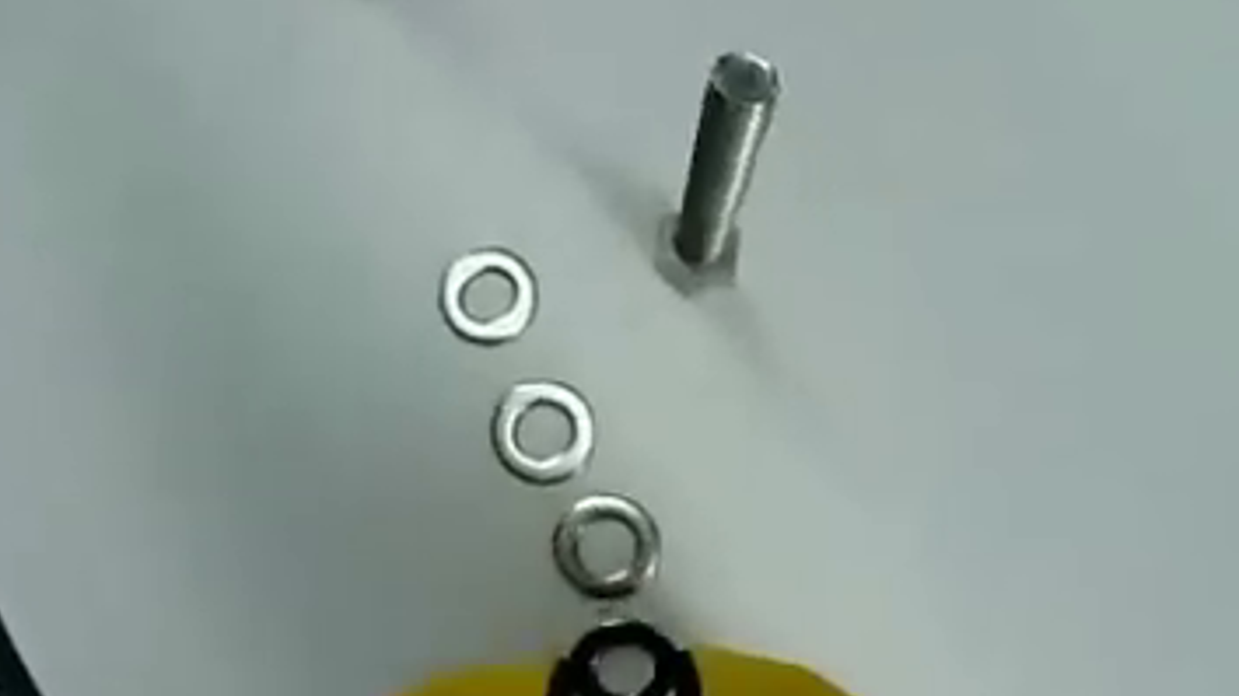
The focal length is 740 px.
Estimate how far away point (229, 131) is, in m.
0.159
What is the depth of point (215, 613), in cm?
12.9
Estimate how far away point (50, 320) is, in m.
0.147
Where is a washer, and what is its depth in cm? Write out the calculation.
Position in the image: (537, 396)
Edge pixels: (495, 431), (593, 431)
Size in the image = 593 − 495 = 98 px
Actual size ≈ 1.9 cm
Depth = focal length × actual size ÷ size in the image = 740 × 1.9 ÷ 98 = 14.3 cm
